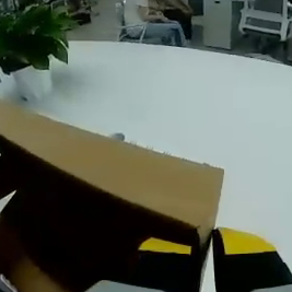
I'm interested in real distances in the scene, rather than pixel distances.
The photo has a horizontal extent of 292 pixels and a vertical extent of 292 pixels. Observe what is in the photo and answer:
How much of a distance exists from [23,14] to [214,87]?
64.1 centimetres

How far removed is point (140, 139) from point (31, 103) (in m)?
0.489

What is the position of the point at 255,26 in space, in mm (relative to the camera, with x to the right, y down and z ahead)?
(1073, -1221, 1922)

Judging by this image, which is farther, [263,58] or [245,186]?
[263,58]

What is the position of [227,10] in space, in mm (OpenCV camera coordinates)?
(968, -1712, 2398)

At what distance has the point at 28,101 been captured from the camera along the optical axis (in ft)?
2.521

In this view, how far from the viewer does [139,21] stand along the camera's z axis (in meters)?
2.068

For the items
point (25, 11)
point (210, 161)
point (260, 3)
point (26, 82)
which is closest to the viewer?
point (210, 161)

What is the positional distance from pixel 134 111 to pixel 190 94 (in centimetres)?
16.7

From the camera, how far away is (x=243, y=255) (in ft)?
0.252

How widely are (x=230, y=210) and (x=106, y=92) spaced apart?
1.700ft

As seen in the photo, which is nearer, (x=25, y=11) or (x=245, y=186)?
(x=245, y=186)

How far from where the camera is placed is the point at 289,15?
1730 millimetres

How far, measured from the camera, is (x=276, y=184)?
0.365 m

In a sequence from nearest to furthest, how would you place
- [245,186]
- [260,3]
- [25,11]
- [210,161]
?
[245,186] < [210,161] < [25,11] < [260,3]

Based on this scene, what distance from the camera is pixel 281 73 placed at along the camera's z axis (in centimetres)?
65.5

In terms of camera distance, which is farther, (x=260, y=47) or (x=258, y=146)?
(x=260, y=47)

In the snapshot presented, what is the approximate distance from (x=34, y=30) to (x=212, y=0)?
266.4 centimetres

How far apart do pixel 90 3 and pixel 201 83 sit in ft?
17.038

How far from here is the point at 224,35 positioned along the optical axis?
2647 mm

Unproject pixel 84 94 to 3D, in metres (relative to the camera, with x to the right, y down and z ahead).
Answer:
(-0.203, -0.161, 0.720)

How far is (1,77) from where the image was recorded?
3.486ft

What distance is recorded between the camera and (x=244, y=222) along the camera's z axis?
1.077ft
